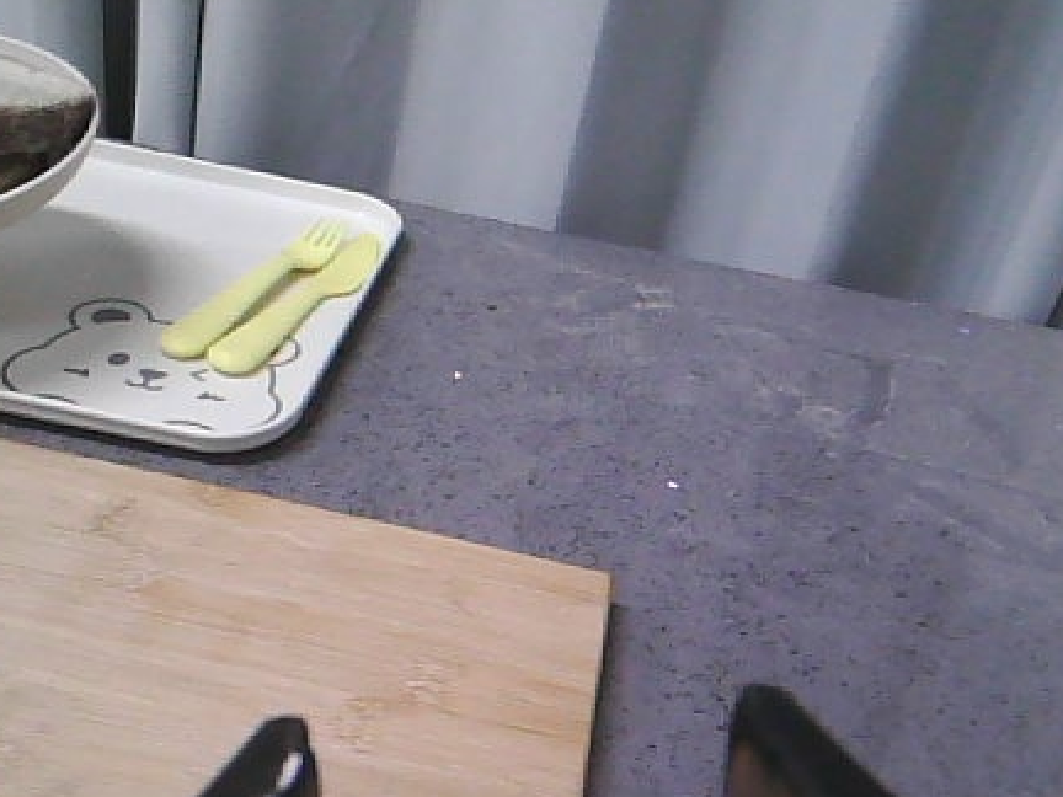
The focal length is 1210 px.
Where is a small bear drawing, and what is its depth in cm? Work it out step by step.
Position in the image: (104, 365)
Edge pixels: (46, 339), (276, 394)
Size in the image = sqrt((276 - 46)^2 + (394 - 339)^2) = 236 px
True size ≈ 10.3 cm
Depth = focal length * true size / size in the image = 1210 * 10.3 / 236 = 52.8 cm
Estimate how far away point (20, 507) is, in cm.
41.5
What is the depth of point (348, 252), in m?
0.64
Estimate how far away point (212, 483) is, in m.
0.47
